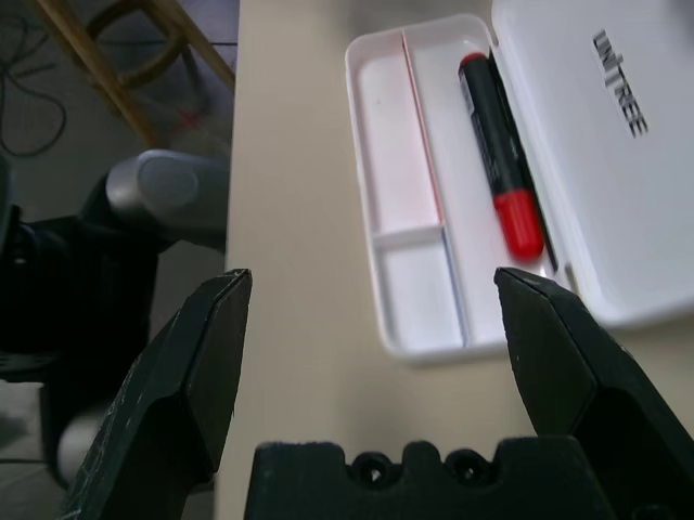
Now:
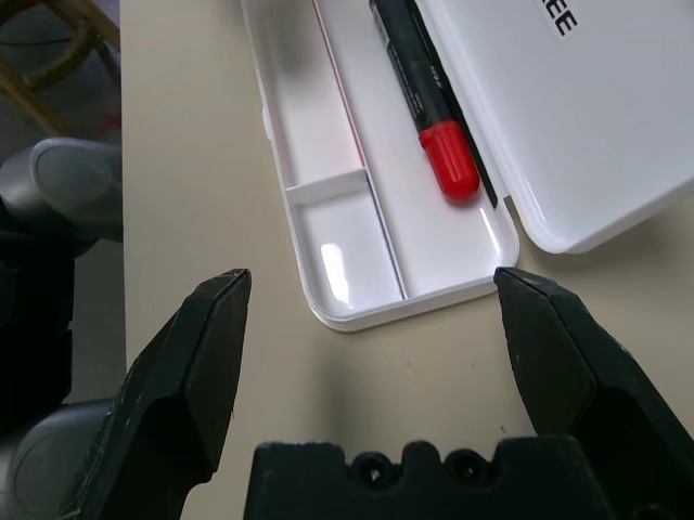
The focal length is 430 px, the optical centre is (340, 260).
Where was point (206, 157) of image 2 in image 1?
[302, 195]
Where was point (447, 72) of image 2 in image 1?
[523, 144]
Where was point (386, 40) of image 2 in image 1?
[471, 108]
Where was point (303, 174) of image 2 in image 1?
[386, 222]
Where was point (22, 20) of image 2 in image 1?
[119, 22]
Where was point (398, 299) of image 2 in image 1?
[460, 342]
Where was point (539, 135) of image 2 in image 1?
[604, 218]
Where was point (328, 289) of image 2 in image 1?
[399, 327]
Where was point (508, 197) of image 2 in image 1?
[568, 265]
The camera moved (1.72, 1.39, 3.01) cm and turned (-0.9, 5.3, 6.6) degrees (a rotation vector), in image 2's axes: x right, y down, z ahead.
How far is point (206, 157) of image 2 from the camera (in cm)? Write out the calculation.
Same point in image 1: (302, 195)
Lens distortion: small
With the camera's turn undone = (302, 195) rotated by (0.9, -5.3, -6.6) degrees = (254, 194)
Disparity in x = 254 − 206 = 48 px
Pixels from centre = 254 − 340 = -86 px
Depth = (focal length × move right − pixels from centre × move ahead) / disparity = (430 × 1.72 − (-86) × 3.01) / 48 = (739.6 − (-258.86)) / 48 = 998.46 / 48 = 20.8 cm
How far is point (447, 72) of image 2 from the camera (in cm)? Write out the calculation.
Same point in image 1: (523, 144)
Lens distortion: small
With the camera's turn undone = (523, 144) rotated by (0.9, -5.3, -6.6) degrees = (464, 123)
Disparity in y = 123 − 72 = 51 px
Pixels from centre = 123 − 260 = -137 px
Depth = (focal length × move down − pixels from centre × move ahead) / disparity = (430 × 1.39 − (-137) × 3.01) / 51 = (597.7 − (-412.37)) / 51 = 1010.07 / 51 = 19.8 cm
